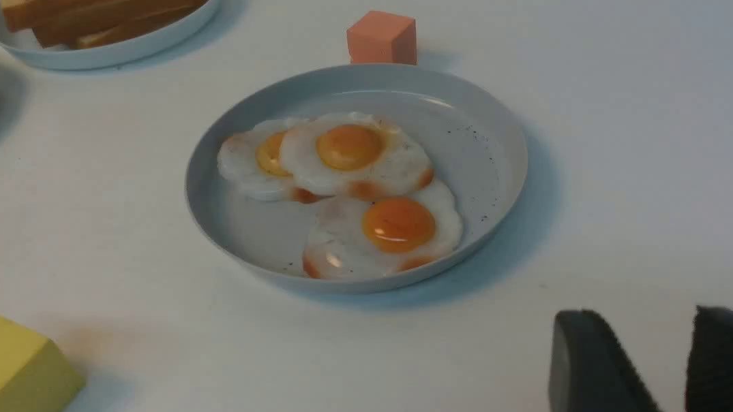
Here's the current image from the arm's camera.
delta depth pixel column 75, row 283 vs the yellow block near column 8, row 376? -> Something like 80 mm.
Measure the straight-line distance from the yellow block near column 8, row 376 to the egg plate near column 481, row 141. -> About 259 mm apart.
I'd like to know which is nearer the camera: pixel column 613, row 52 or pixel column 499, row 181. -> pixel column 499, row 181
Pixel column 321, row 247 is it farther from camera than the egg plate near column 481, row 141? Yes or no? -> No
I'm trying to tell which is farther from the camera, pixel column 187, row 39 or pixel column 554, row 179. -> Pixel column 187, row 39 lies farther out.
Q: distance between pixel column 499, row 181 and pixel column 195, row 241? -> Roughly 167 mm in a straight line.
